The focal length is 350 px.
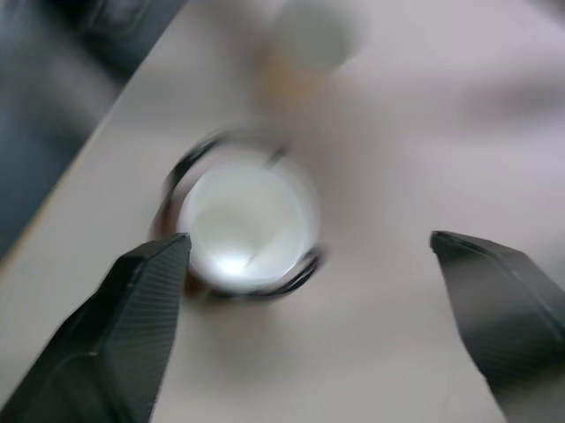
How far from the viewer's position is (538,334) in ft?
0.205

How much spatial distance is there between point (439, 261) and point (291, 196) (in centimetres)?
13.9

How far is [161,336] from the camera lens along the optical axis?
0.258ft

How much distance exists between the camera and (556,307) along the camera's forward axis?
6.2 centimetres

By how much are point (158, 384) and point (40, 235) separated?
0.753 ft

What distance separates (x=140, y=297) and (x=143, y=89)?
11.20 inches

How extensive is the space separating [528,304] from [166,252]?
7.7 centimetres

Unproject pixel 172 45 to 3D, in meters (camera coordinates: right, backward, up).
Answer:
(-0.101, -0.329, 0.158)

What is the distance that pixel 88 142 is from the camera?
278 millimetres

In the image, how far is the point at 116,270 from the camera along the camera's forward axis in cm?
7.2

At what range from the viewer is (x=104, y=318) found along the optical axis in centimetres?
6.0

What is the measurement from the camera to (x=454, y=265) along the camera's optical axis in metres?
0.090

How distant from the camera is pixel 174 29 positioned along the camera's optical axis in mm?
334

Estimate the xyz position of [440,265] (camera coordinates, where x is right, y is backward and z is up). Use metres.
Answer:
(0.046, -0.097, -0.015)

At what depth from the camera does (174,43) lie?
330 mm

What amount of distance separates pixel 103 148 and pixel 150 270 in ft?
0.801

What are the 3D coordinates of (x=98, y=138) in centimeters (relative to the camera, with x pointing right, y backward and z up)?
(-14.7, -28.1, 5.9)
